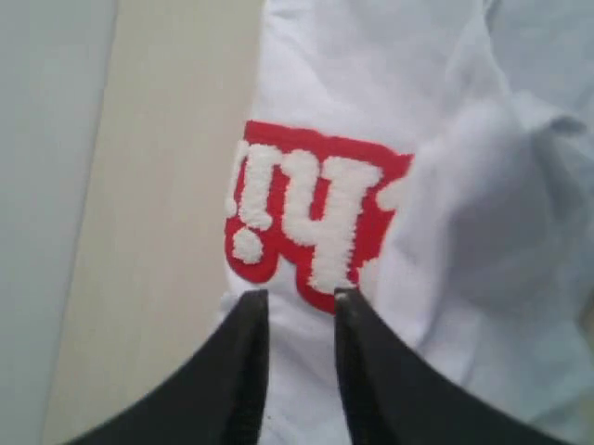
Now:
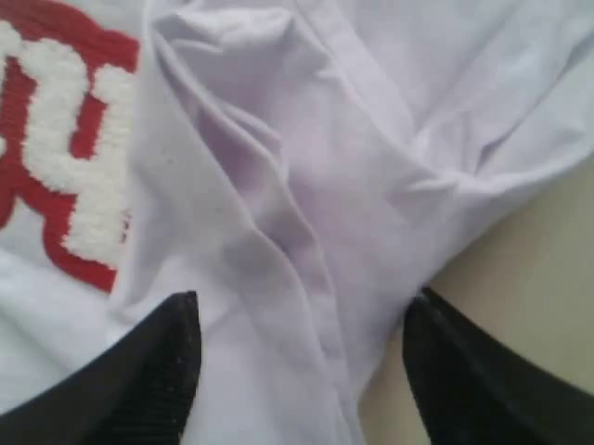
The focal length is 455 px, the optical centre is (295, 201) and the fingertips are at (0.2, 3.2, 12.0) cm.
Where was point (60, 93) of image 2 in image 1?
[303, 180]
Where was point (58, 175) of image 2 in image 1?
[303, 233]
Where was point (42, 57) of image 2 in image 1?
[293, 161]
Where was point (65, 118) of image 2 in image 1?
[306, 195]
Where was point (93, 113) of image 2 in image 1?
[322, 188]
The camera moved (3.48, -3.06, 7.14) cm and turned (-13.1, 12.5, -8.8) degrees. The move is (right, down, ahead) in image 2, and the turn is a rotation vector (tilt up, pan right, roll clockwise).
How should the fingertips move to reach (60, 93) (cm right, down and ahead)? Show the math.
Same point in image 1: (303, 180)
Lens distortion: small
With the camera's turn undone = (303, 180) rotated by (13.1, -12.5, 8.8) degrees = (213, 65)
Parallax in x = 213 - 60 = 153 px
Pixels from centre = 213 - 295 = -82 px
Depth = (focal length · move right - pixels from centre · move ahead) / parallax = (455 · 3.48 - (-82) · 7.14) / 153 = (1583.4 - (-585.48)) / 153 = 2168.88 / 153 = 14.2 cm
Right of the camera = (x - centre x) · depth / focal length = (60 - 295) · 14.2 / 455 = -7.3 cm
Down from the camera = (y - centre y) · depth / focal length = (93 - 201) · 14.2 / 455 = -3.4 cm
Offset = (right, down, depth) - fingertips = (-7.3, -3.4, 14.2) - (0.2, 3.2, 12.0) = (-7.5, -6.6, 2.2) cm
Would the fingertips close on that exact spot? no
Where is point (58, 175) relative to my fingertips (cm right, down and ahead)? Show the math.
Same point in image 1: (303, 233)
Lens distortion: small
With the camera's turn undone = (303, 233) rotated by (13.1, -12.5, 8.8) degrees = (205, 121)
Parallax in x = 205 - 58 = 147 px
Pixels from centre = 205 - 295 = -90 px
Depth = (focal length · move right - pixels from centre · move ahead) / parallax = (455 · 3.48 - (-90) · 7.14) / 147 = (1583.4 - (-642.6)) / 147 = 2226 / 147 = 15.1 cm
Right of the camera ≈ -7.7 cm
Down from the camera ≈ -0.9 cm
Offset = (right, down, depth) - fingertips = (-7.7, -0.9, 15.1) - (0.2, 3.2, 12.0) = (-7.9, -4.1, 3.1) cm
Would the fingertips close on that exact spot? no
